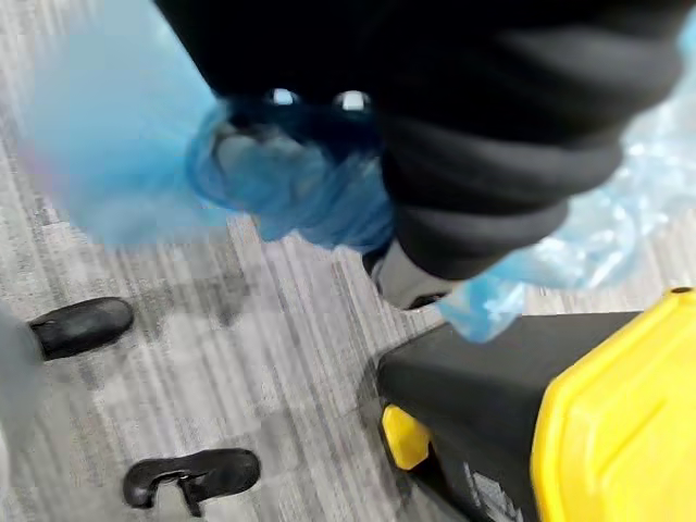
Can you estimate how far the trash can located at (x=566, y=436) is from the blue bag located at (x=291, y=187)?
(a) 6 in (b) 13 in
b
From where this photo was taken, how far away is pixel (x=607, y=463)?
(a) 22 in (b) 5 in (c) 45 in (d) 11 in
d
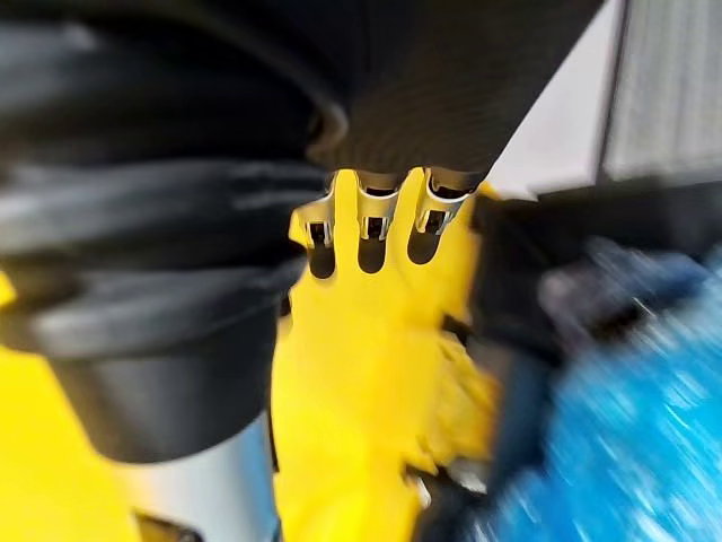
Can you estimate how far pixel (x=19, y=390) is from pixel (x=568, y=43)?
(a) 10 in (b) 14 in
a
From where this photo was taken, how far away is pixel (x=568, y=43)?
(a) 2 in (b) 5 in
a
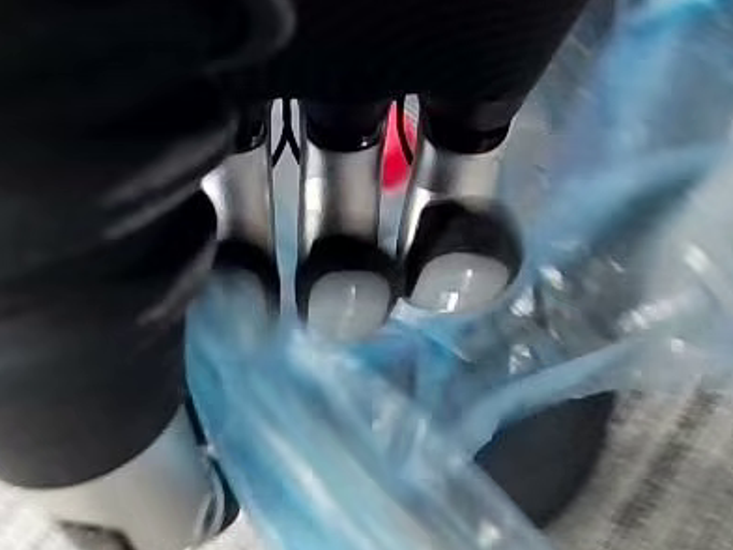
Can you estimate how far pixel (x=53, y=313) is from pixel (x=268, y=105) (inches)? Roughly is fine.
2 in
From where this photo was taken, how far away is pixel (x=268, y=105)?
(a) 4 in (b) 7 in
a
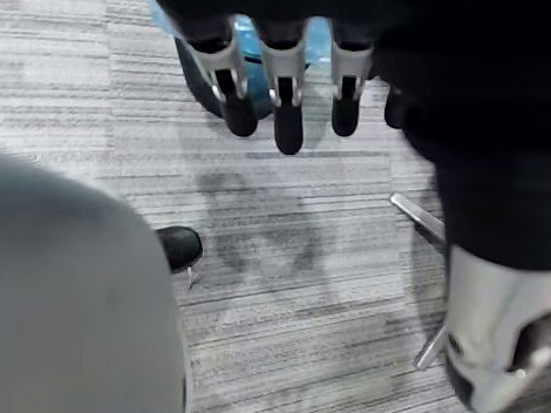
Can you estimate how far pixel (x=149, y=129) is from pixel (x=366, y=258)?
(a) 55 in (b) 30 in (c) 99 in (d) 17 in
d
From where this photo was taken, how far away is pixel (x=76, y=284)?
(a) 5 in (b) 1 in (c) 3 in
a
